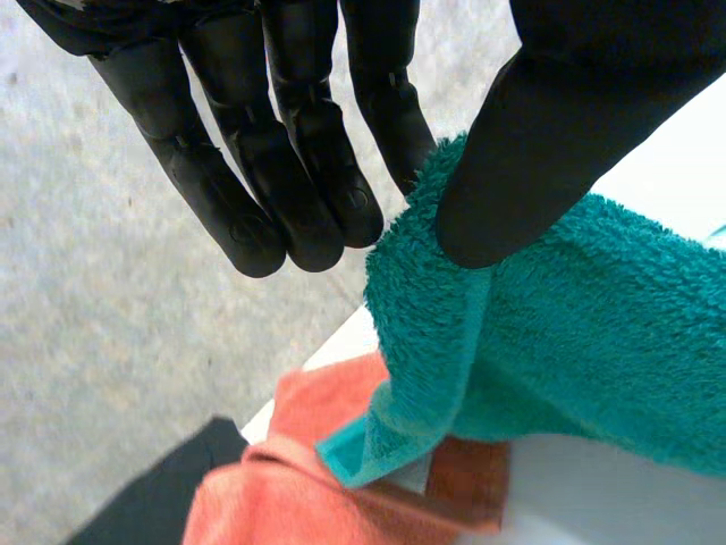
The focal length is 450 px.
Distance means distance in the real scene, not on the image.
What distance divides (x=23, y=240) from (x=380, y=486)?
48.0 centimetres

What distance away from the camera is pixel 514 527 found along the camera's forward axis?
25.4 centimetres

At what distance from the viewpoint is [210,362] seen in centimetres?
59.4

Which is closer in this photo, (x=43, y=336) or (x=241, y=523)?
(x=241, y=523)

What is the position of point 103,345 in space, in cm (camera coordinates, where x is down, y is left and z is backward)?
(8.4, 31.6, -53.6)

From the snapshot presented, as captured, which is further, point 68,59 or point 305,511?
point 68,59

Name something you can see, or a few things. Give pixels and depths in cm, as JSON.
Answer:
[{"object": "orange cloth", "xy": [307, 489], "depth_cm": 27.8}]

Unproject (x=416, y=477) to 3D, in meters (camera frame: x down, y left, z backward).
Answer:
(0.128, -0.034, -0.282)

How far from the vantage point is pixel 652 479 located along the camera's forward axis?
22.5 centimetres

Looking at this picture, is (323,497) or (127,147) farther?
(127,147)

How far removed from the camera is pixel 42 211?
1.638 ft

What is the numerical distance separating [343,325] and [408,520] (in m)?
0.414

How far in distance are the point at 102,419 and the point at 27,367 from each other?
0.338ft

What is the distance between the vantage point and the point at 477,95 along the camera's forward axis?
767mm

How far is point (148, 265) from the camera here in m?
0.550

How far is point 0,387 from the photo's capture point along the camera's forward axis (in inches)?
19.53

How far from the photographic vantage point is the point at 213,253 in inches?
22.98

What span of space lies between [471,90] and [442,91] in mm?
61
